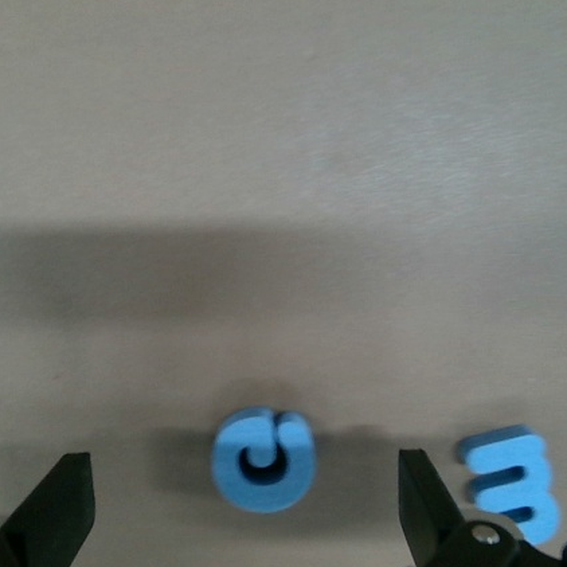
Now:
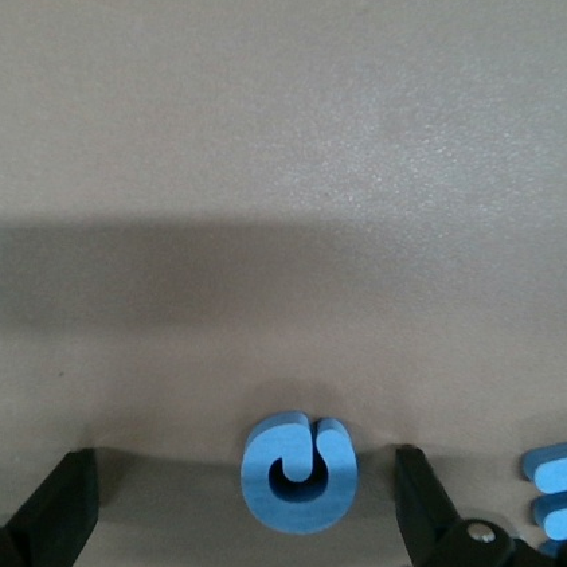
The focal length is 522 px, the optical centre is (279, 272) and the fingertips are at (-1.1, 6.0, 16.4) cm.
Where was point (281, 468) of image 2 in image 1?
[247, 455]
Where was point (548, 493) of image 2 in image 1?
[481, 474]
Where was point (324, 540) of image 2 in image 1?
[289, 518]
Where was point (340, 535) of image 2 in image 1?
[303, 513]
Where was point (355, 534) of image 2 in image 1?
[315, 512]
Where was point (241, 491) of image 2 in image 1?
[214, 476]
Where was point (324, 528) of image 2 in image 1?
[286, 507]
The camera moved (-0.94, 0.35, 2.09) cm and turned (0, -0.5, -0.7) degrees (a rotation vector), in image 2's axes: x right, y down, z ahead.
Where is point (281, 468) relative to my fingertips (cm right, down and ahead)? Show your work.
Match in image 1: (247, 455)
Lens distortion: small
Corrected for the turn = (247, 455) rotated by (0, 0.5, 0.7) degrees = (249, 455)
Disparity in x = 249 - 281 = -32 px
Pixels from centre = 249 - 279 = -30 px
Depth = (focal length · move right - pixels from centre · move ahead) / disparity = (522 · (-0.94) - (-30) · 2.09) / (-32) = (-490.68 - (-62.7)) / (-32) = -427.98 / (-32) = 13.4 cm
Right of the camera = (x - centre x) · depth / focal length = (281 - 279) · 13.4 / 522 = 0.1 cm
Down from the camera = (y - centre y) · depth / focal length = (468 - 272) · 13.4 / 522 = 5.0 cm
From the fingertips = (right, down, depth) - fingertips = (0.1, 5.0, 13.4) - (-1.1, 6.0, 16.4) = (1.2, -1.0, -3.0) cm
Would closing now pinch that exact spot? maybe
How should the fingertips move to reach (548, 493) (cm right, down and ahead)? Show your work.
Match in image 1: (481, 474)
Lens distortion: small
Corrected for the turn = (481, 474) rotated by (0, 0.5, 0.7) degrees = (484, 477)
Disparity in x = 484 - 548 = -64 px
Pixels from centre = 484 - 279 = 205 px
Depth = (focal length · move right - pixels from centre · move ahead) / disparity = (522 · (-0.94) - 205 · 2.09) / (-64) = (-490.68 - 428.45) / (-64) = -919.13 / (-64) = 14.4 cm
Right of the camera = (x - centre x) · depth / focal length = (548 - 279) · 14.4 / 522 = 7.4 cm
Down from the camera = (y - centre y) · depth / focal length = (493 - 272) · 14.4 / 522 = 6.1 cm
From the fingertips = (right, down, depth) - fingertips = (7.4, 6.1, 14.4) - (-1.1, 6.0, 16.4) = (8.5, 0.1, -2.0) cm
Would closing now pinch that exact spot? no
